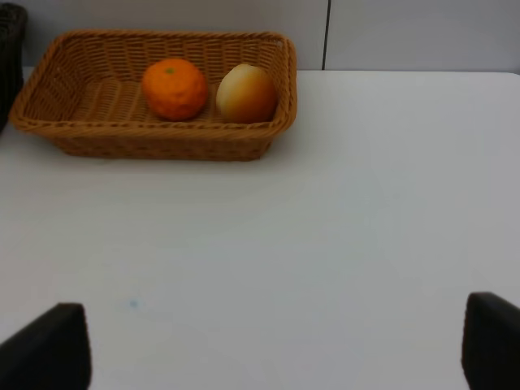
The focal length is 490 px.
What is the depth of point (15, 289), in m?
0.44
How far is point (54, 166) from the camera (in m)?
0.56
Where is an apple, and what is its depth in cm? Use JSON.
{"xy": [245, 93], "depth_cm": 52.5}
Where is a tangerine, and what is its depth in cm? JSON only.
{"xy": [175, 89], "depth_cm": 55.6}
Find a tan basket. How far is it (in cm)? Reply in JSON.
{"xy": [80, 135], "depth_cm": 49.5}
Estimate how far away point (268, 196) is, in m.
0.52
